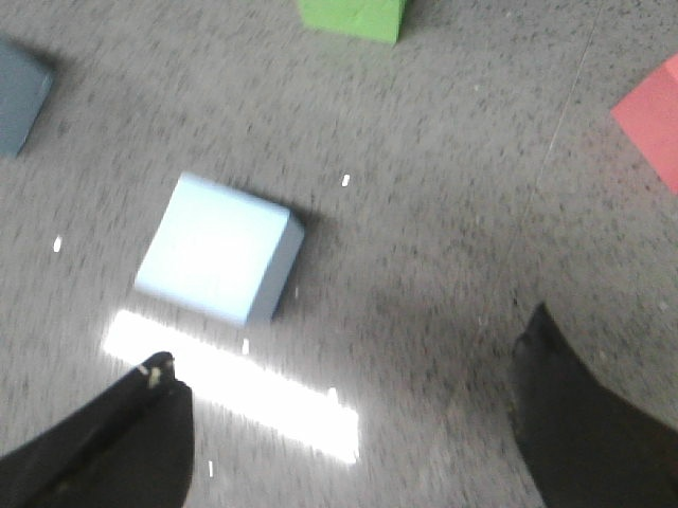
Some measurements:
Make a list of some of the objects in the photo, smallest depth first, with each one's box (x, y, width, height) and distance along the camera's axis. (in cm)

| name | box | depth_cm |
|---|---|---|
| light blue cube | [135, 173, 169, 153] | 25.1 |
| red cube | [612, 54, 66, 140] | 28.2 |

